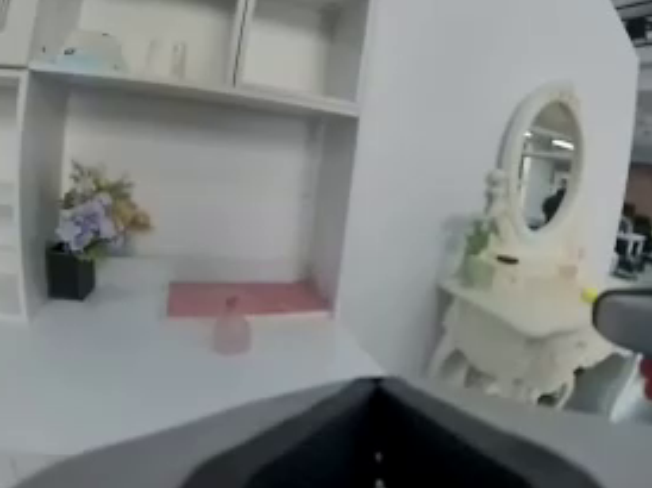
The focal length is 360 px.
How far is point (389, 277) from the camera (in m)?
1.190
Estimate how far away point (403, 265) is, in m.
1.210
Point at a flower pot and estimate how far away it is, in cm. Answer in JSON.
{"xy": [77, 234], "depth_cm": 66.7}
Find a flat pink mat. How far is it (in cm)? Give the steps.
Pixel: (251, 301)
Opposite edges: (170, 299), (322, 299)
Size in pixels = 322 − 170 = 152 px
Physical size ≈ 40.5 cm
Distance from the camera = focal length × physical size ÷ size in pixels = 360 × 40.5 ÷ 152 = 95.9 cm
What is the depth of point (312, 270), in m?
1.081
